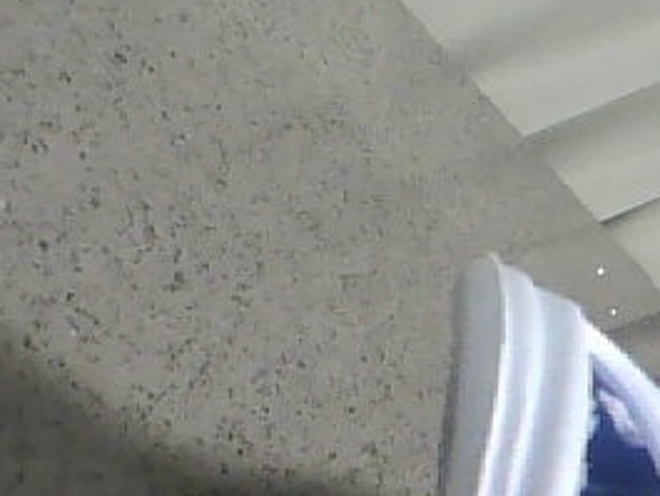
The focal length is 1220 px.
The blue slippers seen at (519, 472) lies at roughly 12 cm from the camera.
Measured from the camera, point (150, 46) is 38 cm away.
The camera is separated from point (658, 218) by 83 cm.
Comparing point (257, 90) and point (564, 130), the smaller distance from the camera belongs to point (257, 90).
